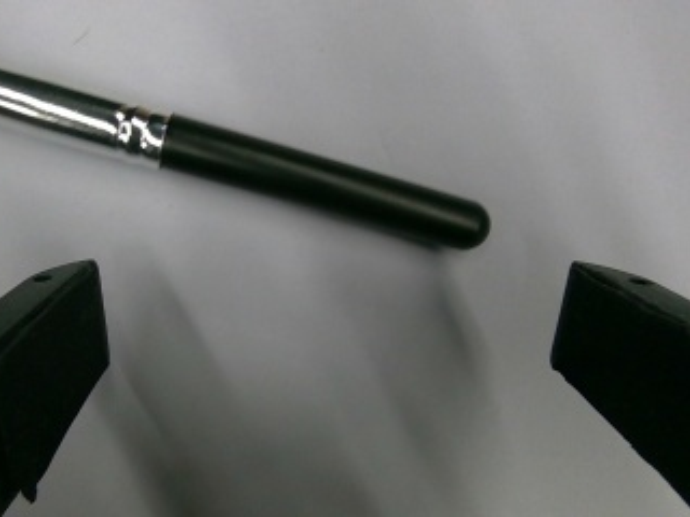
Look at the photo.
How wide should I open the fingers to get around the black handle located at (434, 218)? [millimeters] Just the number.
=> 10
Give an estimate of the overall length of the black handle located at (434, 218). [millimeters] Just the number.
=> 71
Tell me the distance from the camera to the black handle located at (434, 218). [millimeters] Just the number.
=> 101
